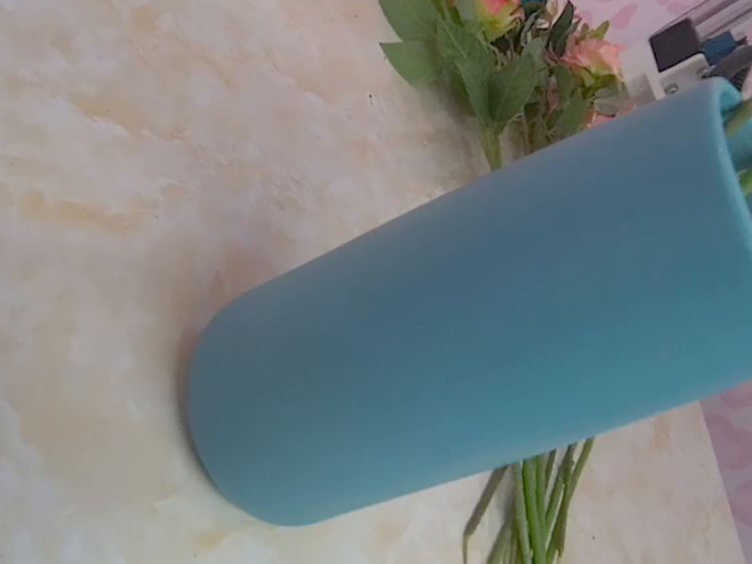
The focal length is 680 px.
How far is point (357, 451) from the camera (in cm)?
23.2
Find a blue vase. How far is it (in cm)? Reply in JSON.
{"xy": [590, 291], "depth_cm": 17.3}
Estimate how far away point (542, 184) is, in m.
0.187
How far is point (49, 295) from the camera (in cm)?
25.9
